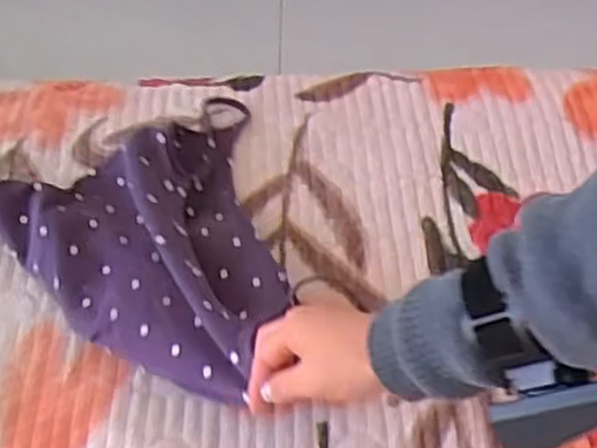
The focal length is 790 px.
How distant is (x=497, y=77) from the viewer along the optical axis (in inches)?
31.98

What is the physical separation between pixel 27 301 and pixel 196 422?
180mm

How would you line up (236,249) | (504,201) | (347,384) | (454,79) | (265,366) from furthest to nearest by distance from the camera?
(454,79) → (504,201) → (236,249) → (265,366) → (347,384)

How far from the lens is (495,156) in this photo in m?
0.740

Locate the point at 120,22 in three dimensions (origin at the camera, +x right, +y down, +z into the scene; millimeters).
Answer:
(-385, -435, 1729)

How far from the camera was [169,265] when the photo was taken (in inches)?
24.09

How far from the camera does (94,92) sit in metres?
0.788

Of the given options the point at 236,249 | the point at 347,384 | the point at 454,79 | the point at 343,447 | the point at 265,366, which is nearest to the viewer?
the point at 347,384

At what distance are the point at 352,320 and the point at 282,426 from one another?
16.5 centimetres

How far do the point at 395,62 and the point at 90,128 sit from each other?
125.4 centimetres

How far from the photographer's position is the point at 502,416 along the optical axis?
0.400 metres

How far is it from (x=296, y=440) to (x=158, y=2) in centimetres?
132.0

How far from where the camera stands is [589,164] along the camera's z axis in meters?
0.721

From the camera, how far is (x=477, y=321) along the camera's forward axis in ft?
1.281

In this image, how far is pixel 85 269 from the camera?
2.069 ft

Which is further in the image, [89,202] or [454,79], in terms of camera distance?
[454,79]

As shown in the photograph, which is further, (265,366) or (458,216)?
(458,216)

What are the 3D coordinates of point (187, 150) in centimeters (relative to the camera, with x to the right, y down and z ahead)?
(-10.2, -6.7, 73.0)

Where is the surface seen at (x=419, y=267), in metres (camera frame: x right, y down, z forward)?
(0.104, 0.038, 0.676)

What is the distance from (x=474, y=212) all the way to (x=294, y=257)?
0.546 feet

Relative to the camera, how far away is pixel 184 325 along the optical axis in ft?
1.900

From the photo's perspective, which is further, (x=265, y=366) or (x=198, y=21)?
(x=198, y=21)

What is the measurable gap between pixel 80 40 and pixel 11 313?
3.977 feet
